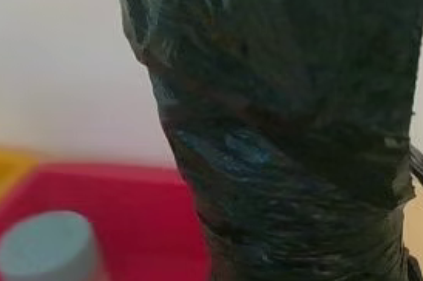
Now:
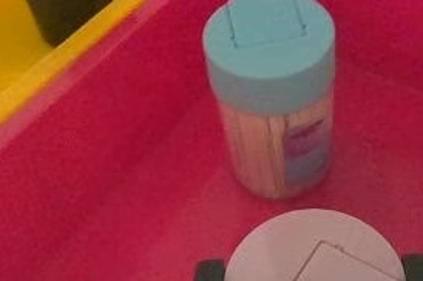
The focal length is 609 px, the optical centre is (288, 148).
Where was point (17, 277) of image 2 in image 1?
out of view
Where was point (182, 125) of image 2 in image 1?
out of view
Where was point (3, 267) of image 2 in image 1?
out of view
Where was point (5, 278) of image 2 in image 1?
out of view
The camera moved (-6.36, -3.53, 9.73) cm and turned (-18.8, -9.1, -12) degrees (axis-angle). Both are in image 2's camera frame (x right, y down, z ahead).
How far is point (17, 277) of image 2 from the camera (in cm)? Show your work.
Match in image 1: out of view, so can't triangulate
Estimated depth ≈ 24.4 cm
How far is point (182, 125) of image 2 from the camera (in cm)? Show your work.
Match in image 1: out of view, so can't triangulate
Estimated depth ≈ 30.0 cm
